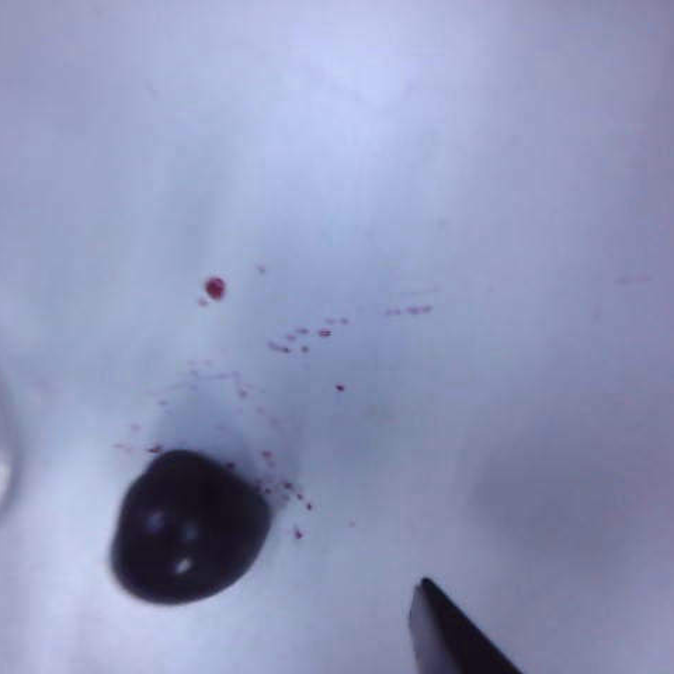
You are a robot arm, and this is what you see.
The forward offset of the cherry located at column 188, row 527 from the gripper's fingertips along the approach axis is 0.014 m.
